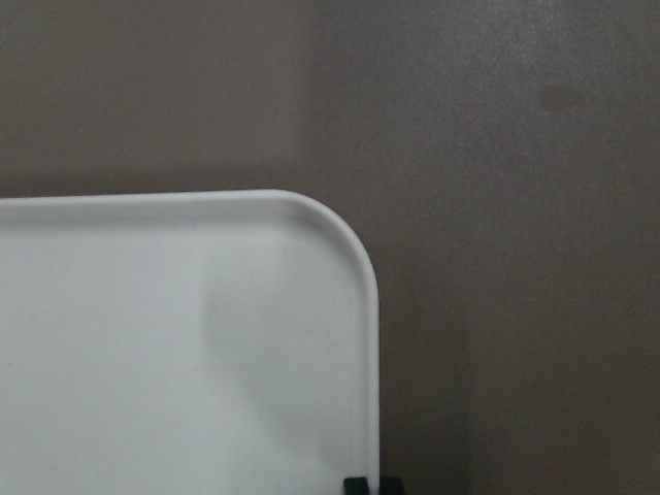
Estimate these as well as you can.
**Question:** I want to know how far point 328,100 is from the camera. In m, please. Tell me briefly.
**Answer:** Roughly 0.169 meters from the viewpoint.

**Question:** Tell me which of point 599,267 and point 106,264 is more distant from the lens. Tell me briefly.
**Answer:** My answer is point 106,264.

**Question:** When you look at this photo, can you tell me which of the two, point 628,288 or point 24,325, is positioned farther away from the camera that took it? Tell me briefly.
**Answer:** Point 24,325 is the farther one.

**Question:** Give the depth of point 216,327 relative to the camera. In m, please. Tell me briefly.
**Answer:** Around 0.169 meters.

**Question:** Depth to point 264,454, please. In m, please. Tell me briefly.
**Answer:** The camera is 0.165 meters from point 264,454.

